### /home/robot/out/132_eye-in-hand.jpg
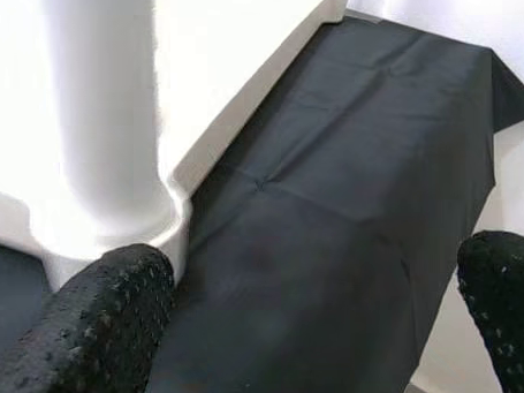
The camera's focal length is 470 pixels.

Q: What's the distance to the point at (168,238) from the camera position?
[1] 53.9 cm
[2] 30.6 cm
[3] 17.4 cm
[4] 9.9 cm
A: 3
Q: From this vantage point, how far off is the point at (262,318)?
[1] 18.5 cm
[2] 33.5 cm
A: 1
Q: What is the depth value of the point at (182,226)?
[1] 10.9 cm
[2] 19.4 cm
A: 2
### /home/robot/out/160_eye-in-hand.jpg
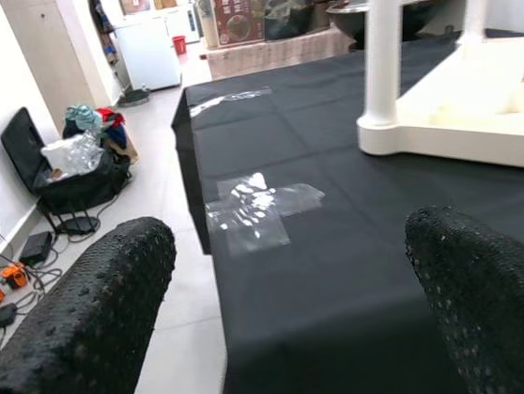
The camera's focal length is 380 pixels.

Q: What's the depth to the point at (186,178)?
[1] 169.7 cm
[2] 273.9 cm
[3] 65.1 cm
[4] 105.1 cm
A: 4
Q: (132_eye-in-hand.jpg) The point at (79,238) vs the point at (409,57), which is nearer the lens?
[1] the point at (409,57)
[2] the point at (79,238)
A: 2
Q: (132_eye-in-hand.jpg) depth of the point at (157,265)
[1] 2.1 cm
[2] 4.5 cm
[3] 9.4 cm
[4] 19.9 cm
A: 3
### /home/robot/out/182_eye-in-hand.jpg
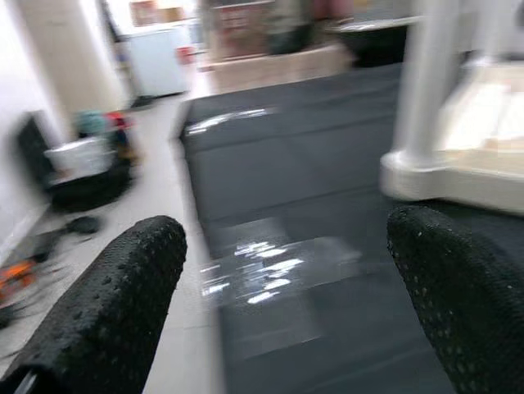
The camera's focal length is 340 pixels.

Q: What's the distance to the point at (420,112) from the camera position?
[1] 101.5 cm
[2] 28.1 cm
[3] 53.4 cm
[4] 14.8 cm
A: 2
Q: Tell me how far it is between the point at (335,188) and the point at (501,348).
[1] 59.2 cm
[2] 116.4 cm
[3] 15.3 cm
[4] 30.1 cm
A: 4
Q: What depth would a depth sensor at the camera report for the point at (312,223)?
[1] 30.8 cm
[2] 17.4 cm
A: 1
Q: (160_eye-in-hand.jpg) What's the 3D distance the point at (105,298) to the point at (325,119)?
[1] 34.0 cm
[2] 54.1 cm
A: 2
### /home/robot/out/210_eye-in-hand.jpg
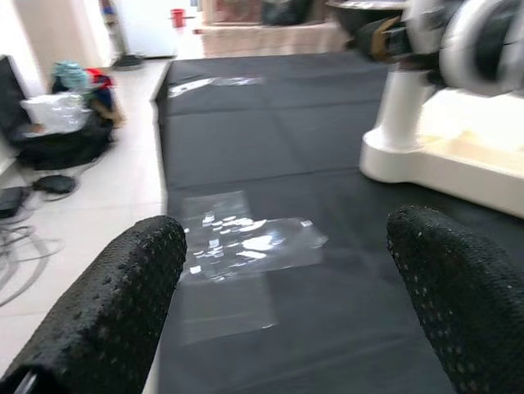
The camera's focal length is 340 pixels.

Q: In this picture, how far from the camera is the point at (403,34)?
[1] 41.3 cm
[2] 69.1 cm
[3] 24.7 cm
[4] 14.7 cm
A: 3
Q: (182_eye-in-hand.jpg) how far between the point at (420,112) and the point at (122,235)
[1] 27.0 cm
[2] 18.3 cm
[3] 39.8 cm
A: 1
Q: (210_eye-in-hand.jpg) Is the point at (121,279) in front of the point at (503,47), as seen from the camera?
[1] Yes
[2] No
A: 1
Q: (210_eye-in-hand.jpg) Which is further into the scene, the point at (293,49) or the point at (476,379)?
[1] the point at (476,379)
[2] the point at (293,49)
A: 2
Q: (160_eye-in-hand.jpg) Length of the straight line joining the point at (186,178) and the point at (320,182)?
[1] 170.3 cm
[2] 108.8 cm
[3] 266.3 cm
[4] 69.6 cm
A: 4
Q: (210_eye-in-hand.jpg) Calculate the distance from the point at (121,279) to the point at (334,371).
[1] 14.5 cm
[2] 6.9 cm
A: 1
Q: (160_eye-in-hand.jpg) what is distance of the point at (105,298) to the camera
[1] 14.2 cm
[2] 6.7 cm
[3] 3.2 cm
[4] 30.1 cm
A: 2
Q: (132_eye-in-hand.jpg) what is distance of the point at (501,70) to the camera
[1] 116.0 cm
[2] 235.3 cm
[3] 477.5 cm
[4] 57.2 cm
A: 4
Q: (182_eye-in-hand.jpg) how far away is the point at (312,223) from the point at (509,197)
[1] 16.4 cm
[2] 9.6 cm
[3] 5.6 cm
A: 1
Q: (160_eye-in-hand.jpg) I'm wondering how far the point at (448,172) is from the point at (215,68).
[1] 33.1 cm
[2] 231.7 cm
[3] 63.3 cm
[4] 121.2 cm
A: 4
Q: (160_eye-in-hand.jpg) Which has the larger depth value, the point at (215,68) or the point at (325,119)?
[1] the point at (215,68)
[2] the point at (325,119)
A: 1
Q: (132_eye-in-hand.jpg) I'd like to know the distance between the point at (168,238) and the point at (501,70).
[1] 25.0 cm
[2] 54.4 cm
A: 2
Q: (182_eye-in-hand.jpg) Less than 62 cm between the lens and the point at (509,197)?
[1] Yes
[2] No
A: 1
